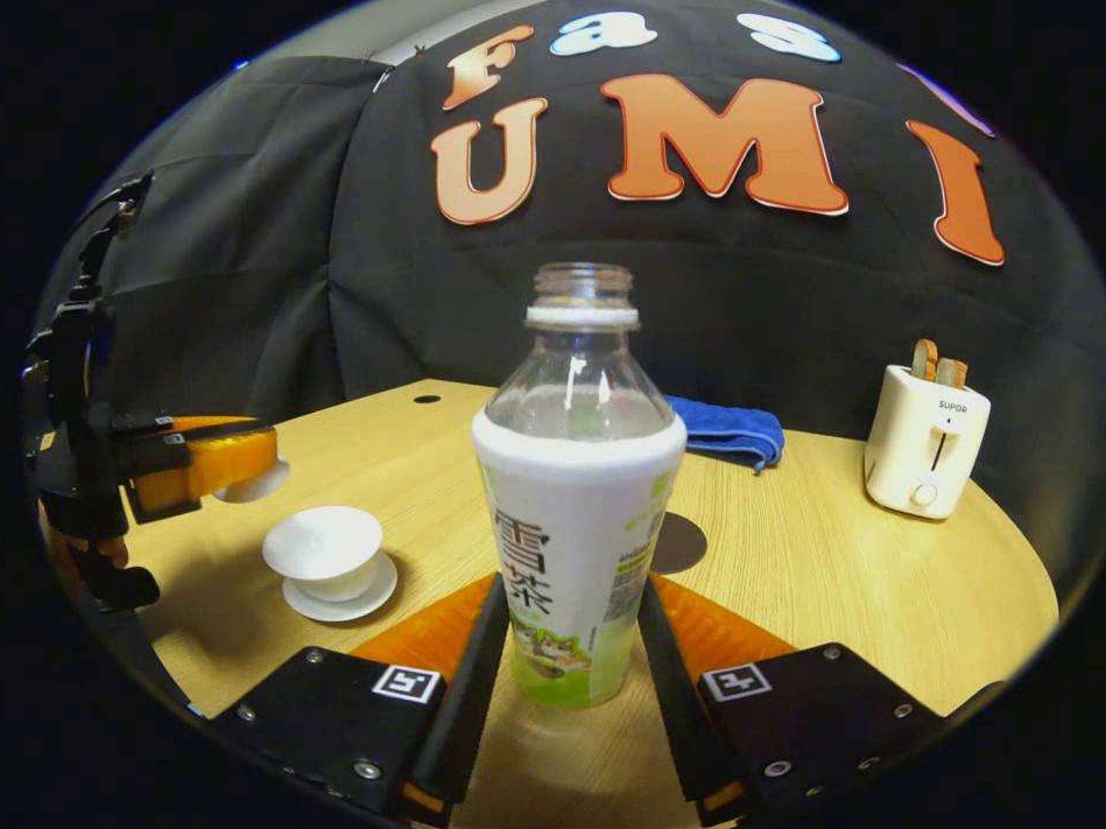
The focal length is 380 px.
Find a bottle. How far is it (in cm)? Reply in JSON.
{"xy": [578, 427], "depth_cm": 8.1}
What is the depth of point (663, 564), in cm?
25.5
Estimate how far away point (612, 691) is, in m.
0.133
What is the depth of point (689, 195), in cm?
41.7
